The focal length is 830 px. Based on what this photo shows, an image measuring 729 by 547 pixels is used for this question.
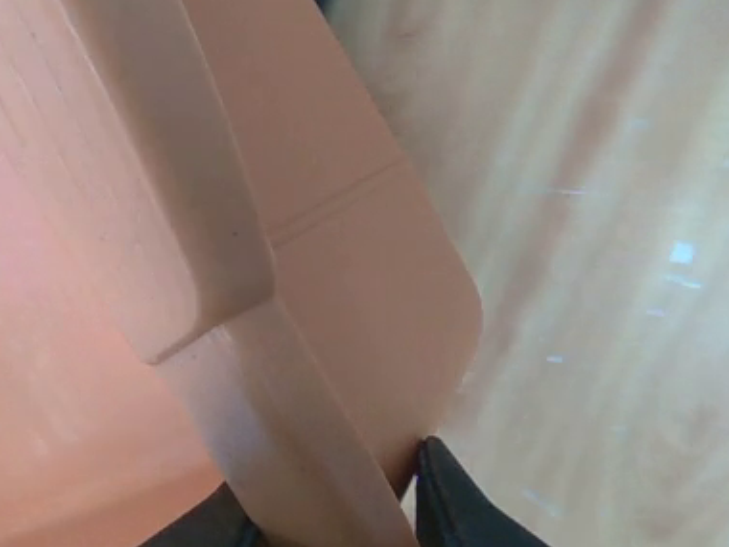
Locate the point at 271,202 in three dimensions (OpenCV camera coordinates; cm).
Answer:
(-1.6, -1.2, 14.4)

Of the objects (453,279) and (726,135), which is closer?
(453,279)

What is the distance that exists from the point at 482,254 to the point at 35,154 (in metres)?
0.291

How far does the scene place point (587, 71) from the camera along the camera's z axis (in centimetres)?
33.8

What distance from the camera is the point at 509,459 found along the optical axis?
0.385m

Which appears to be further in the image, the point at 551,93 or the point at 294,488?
the point at 551,93

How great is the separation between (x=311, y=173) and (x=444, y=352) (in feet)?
0.148

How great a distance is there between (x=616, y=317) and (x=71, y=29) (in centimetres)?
29.9

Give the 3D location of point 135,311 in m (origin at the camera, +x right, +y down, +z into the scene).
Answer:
(-0.028, 0.005, 0.100)

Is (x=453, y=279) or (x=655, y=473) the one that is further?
(x=655, y=473)

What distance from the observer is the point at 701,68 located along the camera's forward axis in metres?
0.319

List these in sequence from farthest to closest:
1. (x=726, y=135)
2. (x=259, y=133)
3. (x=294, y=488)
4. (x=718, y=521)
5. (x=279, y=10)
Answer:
(x=718, y=521) > (x=726, y=135) > (x=279, y=10) > (x=259, y=133) > (x=294, y=488)

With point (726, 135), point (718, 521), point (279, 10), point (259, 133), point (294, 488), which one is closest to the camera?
point (294, 488)

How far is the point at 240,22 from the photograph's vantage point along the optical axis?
0.163 meters

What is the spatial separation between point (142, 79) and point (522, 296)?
293mm

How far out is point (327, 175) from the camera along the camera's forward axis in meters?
0.162

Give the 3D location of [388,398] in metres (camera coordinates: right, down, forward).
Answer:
(0.004, 0.022, 0.145)

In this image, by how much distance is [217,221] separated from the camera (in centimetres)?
9.7

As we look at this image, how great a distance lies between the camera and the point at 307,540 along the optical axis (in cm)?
9.9

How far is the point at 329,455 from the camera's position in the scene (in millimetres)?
100

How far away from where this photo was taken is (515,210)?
0.363 meters

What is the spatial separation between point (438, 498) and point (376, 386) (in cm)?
3.8
